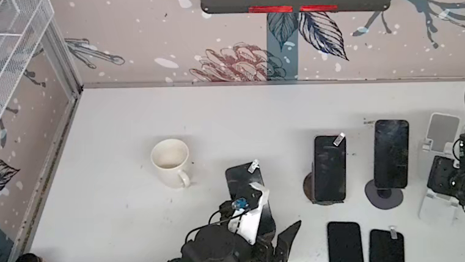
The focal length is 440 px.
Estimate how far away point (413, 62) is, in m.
1.231
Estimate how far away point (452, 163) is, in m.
0.829
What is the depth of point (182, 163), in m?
0.946
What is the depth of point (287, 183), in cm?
103.7
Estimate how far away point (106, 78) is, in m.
1.261
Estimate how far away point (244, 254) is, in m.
0.701
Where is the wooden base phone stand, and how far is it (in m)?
(307, 183), 1.021 m
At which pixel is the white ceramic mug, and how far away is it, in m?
(170, 156), 1.002 m
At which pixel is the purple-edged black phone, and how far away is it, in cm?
(329, 160), 95.7 cm
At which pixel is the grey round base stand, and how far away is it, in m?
(385, 198), 1.004 m
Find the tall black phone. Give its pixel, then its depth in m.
(391, 161), 0.943 m
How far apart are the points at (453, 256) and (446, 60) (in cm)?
56.6
